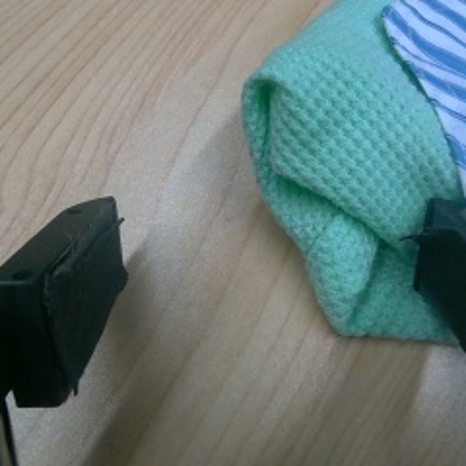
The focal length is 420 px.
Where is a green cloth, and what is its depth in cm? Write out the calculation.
Position in the image: (354, 164)
Edge pixels: (299, 36), (427, 338)
Size in the image = √((427 − 299)² + (338 − 36)²) = 328 px
Physical size ≈ 7.6 cm
Distance from the camera = focal length × physical size ÷ size in the image = 420 × 7.6 ÷ 328 = 9.7 cm
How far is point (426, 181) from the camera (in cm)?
9.3
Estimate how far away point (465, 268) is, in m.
0.076
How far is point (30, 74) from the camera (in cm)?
12.9
